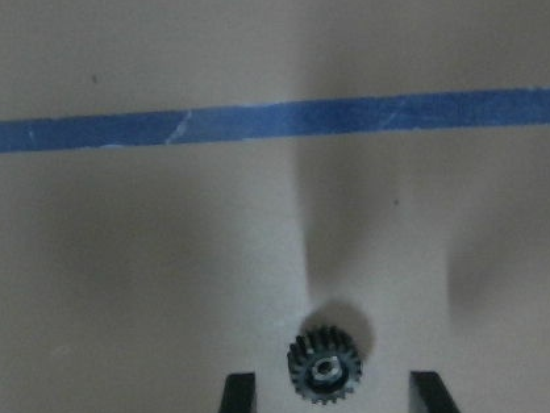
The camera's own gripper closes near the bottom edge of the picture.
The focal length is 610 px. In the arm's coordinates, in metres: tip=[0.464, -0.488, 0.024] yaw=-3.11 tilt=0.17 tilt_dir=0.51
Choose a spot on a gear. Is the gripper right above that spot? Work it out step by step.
Gear: pixel (324, 359)
Going straight down, the gripper lands at: (339, 359)
Error right in the picture ~ -0.005 m
Error up in the picture ~ 0.000 m
Picture right, in the arm's axes = (cos(yaw), sin(yaw)) = (cos(-3.11), sin(-3.11)) = (-1.000, -0.032)
Picture up, in the arm's axes = (-sin(yaw), cos(yaw)) = (0.032, -1.000)
Move = error right * picture right + error up * picture up = -0.005 * (-1.000, -0.032) + 0.000 * (0.032, -1.000) = (0.005, 0.000) m
Goal = tip + move = (0.464, -0.488) + (0.005, 0.000) = (0.469, -0.488) m
Distance to move = sqrt(0.005**2 + 0.000**2) = 0.005 m
Lined up (within 0.02 m)? 0.005 < 0.02, so yes
